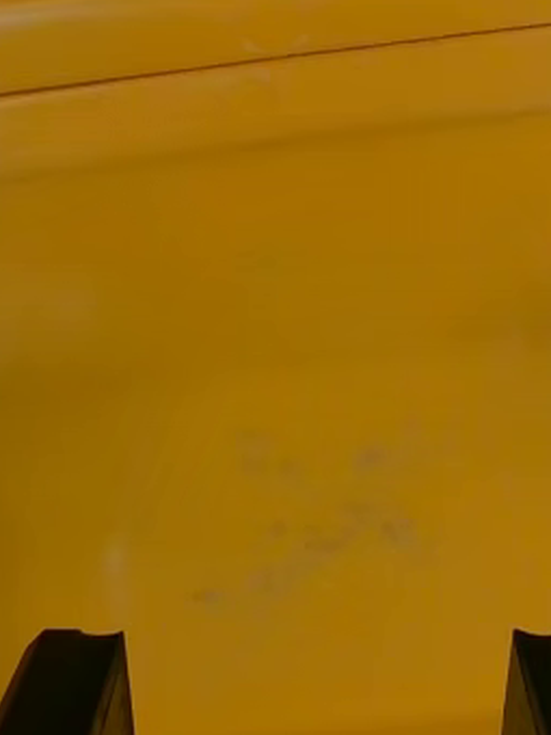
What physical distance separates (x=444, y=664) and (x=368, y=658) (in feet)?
0.085

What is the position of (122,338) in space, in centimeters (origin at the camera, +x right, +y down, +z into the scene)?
(-4.3, -0.9, 24.6)

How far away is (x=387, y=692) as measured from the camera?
1.020ft

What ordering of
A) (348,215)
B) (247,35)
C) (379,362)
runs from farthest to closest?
(379,362), (348,215), (247,35)

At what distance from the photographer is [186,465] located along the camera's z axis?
10.50 inches

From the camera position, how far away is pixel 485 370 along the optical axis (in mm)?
247

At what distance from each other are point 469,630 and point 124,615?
11.5 centimetres

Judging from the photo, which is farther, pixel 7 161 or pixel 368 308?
pixel 368 308

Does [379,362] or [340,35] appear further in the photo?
[379,362]

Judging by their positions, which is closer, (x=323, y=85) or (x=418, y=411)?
(x=323, y=85)

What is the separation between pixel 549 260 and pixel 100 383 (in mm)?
132

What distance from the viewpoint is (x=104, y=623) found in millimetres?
299

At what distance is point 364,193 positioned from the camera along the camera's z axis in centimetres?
22.1

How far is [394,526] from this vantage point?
27.6 cm

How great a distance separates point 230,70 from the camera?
146 millimetres

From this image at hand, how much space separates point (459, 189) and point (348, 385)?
0.066 m

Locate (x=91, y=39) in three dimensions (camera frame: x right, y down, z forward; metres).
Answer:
(-0.032, -0.057, 0.144)

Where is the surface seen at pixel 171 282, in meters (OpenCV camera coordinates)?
(-0.028, -0.024, 0.236)

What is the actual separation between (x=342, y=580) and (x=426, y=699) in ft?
0.201

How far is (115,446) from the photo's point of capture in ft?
0.867

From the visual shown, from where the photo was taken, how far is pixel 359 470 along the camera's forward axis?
26.5 centimetres

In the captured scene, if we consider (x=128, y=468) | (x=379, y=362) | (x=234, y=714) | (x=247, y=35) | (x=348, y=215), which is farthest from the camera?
(x=234, y=714)

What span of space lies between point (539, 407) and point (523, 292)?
0.038 metres
